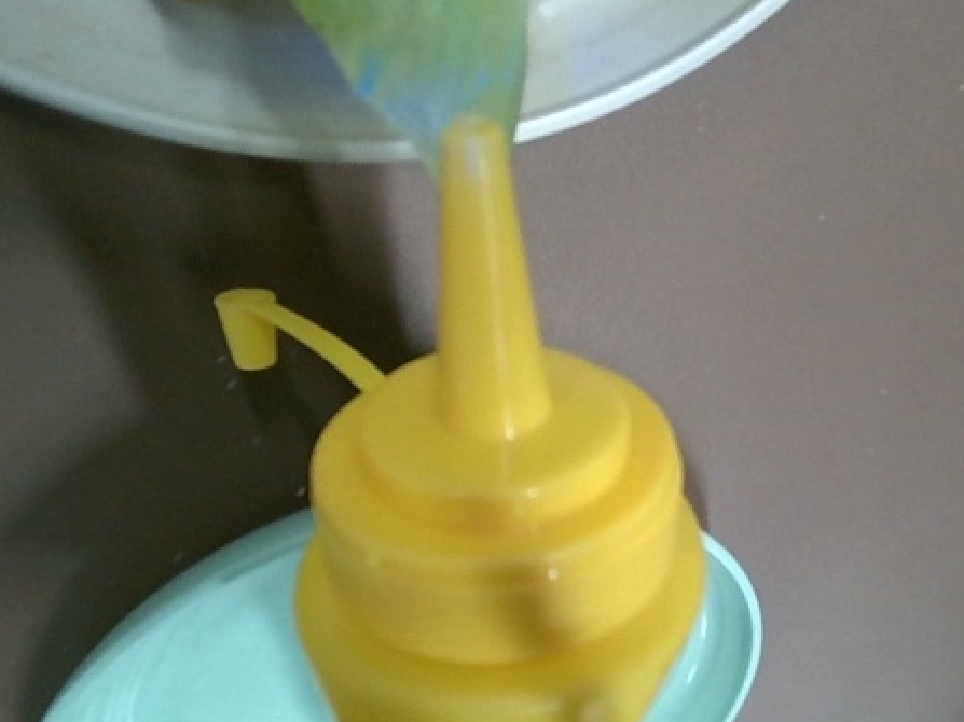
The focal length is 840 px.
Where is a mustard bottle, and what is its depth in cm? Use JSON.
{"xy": [499, 598], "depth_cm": 8.3}
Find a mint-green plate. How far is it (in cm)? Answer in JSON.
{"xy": [197, 701], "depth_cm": 21.1}
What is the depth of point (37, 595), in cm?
18.2
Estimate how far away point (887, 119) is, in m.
0.192
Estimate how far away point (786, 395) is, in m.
0.236
